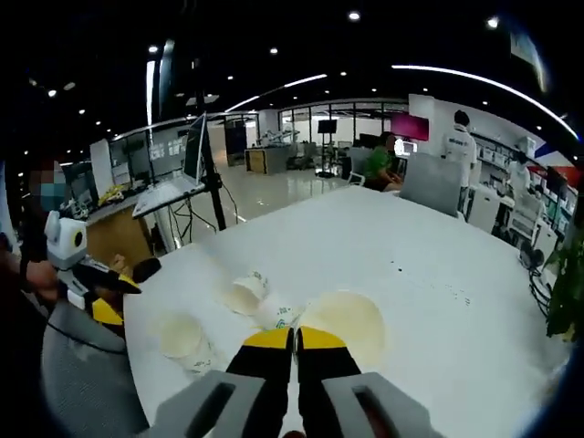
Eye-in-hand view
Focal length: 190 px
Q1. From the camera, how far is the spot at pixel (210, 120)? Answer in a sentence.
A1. That's 4.78 m.

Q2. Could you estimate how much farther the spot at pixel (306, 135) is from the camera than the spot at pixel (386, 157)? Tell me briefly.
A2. 3.41 m, approximately.

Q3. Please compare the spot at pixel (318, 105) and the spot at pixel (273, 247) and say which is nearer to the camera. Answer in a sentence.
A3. That would be the spot at pixel (273, 247).

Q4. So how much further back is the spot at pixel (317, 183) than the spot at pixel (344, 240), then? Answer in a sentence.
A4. It's 3.26 m farther away.

